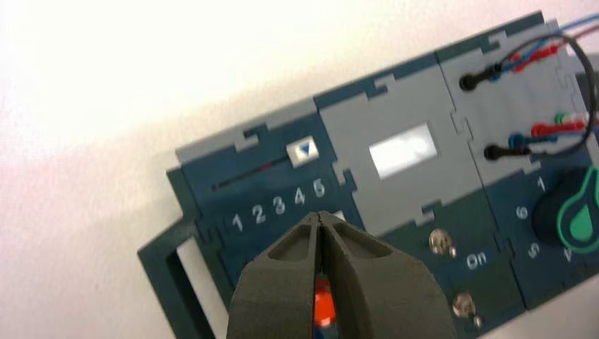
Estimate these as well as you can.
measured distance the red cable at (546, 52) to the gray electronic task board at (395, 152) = 120 millimetres
